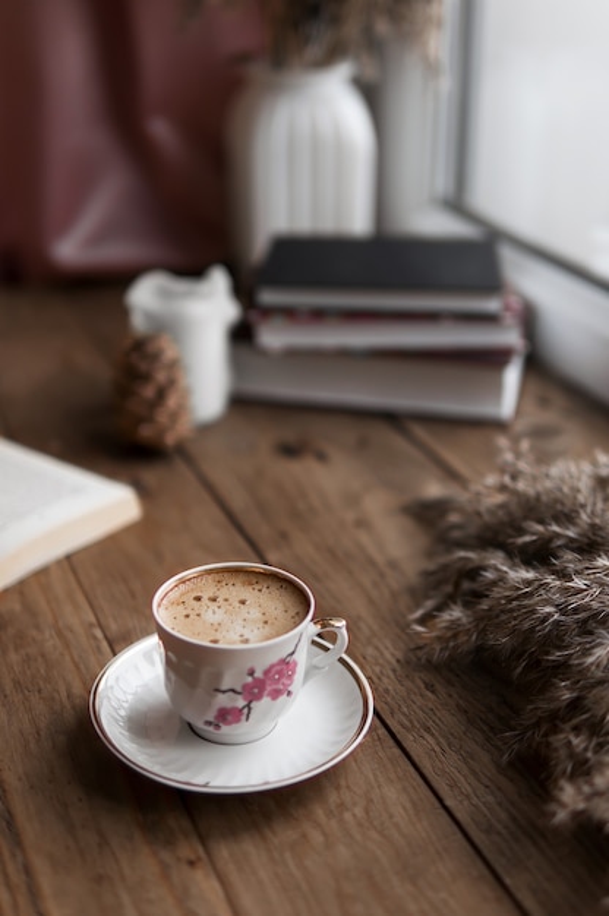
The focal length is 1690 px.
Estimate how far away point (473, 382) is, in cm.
119.9
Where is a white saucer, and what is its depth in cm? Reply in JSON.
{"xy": [207, 761], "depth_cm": 85.8}
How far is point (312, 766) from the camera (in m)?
0.852
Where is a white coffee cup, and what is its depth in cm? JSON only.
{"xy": [239, 647], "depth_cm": 83.3}
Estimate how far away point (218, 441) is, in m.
1.189
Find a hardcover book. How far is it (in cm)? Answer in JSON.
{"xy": [385, 382], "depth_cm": 122.2}
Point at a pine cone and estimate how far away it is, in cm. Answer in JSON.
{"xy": [151, 392], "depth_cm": 114.5}
